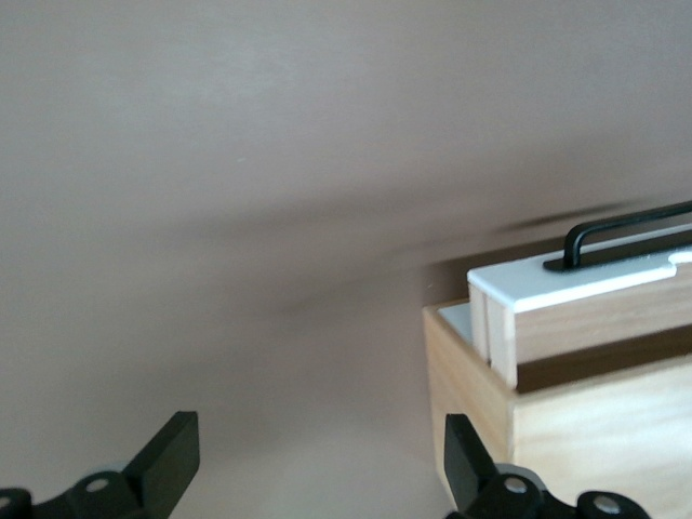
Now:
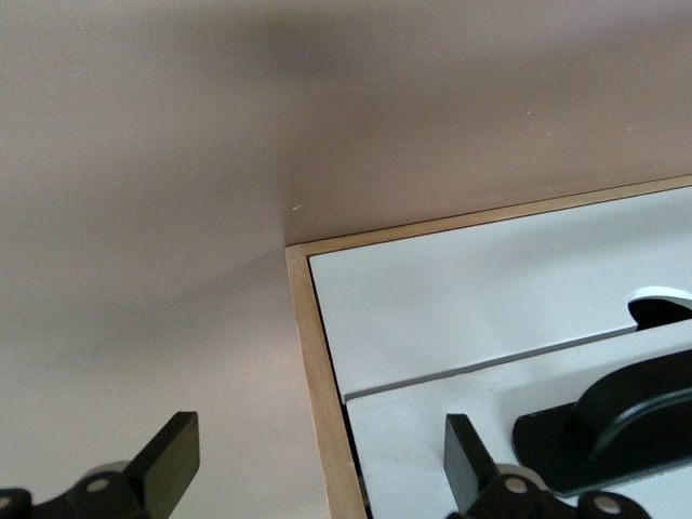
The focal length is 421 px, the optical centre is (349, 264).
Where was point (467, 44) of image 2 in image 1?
[506, 207]
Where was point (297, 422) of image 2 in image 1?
[420, 433]
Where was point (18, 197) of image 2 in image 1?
[316, 277]
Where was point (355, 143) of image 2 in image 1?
[459, 250]
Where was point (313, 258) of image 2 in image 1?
[439, 309]
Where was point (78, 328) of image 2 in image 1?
[317, 350]
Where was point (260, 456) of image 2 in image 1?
[393, 464]
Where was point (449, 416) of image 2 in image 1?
on the gripper
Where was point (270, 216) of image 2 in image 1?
[419, 287]
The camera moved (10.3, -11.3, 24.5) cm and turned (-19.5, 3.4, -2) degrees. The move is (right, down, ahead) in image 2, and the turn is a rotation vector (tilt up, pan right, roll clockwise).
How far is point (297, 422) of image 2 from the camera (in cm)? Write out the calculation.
Same point in image 1: (420, 433)
Lens distortion: small
With the camera's turn undone = (420, 433) rotated by (19.5, -3.4, 2) degrees = (387, 282)
Parallax in y = 282 - 422 = -140 px
Pixels from centre = 282 - 264 = 18 px
Depth = (focal length × move down - pixels from centre × move ahead) / parallax = (421 × (-11.3) - 18 × 24.5) / (-140) = (-4757.3 - 441) / (-140) = -5198.3 / (-140) = 37.1 cm
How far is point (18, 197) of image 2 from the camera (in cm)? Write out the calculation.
Same point in image 1: (316, 277)
Lens distortion: small
With the camera's turn undone = (316, 277) rotated by (19.5, -3.4, 2) degrees = (290, 127)
Parallax in x = 290 - 18 = 272 px
Pixels from centre = 290 - 349 = -59 px
Depth = (focal length × move right - pixels from centre × move ahead) / parallax = (421 × 10.3 - (-59) × 24.5) / 272 = (4336.3 - (-1445.5)) / 272 = 5781.8 / 272 = 21.3 cm
